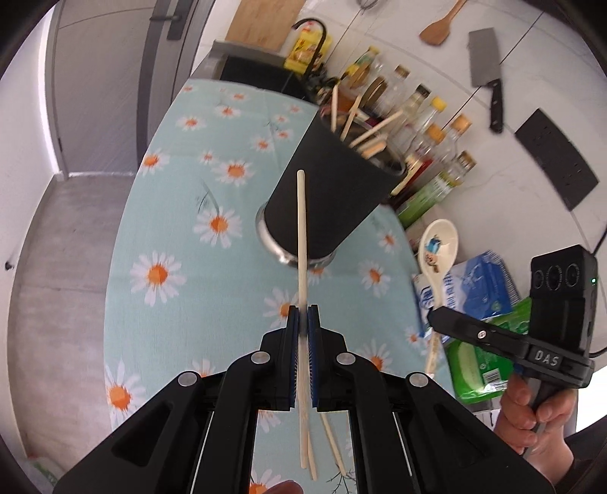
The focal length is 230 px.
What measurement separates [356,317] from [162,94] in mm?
1264

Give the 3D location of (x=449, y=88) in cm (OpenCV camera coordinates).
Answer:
(33.2, -38.0, 36.0)

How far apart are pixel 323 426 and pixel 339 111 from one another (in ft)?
1.112

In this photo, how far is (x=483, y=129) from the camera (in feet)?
1.020

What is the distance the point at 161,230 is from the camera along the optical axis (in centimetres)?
23.3

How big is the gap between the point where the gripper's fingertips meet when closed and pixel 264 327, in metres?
0.120

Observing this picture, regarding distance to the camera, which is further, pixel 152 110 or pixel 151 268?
pixel 152 110

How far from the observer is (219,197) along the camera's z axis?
293 mm

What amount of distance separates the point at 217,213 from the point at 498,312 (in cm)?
43.2

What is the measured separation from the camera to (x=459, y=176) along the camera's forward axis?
342 millimetres

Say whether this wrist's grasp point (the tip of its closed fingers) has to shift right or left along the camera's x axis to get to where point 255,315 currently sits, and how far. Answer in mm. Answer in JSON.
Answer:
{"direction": "left", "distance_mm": 52}

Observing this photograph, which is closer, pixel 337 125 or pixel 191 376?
pixel 191 376

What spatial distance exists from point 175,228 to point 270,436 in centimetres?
24.7

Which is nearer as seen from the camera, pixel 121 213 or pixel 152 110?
pixel 152 110

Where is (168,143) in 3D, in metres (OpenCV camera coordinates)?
(-0.222, -0.180, 0.301)

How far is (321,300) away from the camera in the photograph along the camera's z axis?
0.922 feet

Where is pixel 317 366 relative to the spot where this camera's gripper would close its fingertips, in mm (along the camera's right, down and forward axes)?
(5, 6, -52)

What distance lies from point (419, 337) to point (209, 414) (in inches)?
13.51

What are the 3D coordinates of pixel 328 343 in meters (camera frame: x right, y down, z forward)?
(0.010, 0.037, 0.091)

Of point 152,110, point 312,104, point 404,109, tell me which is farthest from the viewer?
point 152,110

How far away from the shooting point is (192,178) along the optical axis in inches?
11.37

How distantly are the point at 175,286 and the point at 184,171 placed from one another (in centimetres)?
17.4

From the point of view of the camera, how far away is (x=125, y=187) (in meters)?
1.113

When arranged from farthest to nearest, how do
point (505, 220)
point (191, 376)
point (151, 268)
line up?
point (505, 220)
point (151, 268)
point (191, 376)

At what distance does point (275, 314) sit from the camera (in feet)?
0.812

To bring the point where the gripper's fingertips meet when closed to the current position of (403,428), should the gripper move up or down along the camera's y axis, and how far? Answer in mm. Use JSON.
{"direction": "down", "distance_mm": 23}

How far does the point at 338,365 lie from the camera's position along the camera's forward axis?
2.99 inches
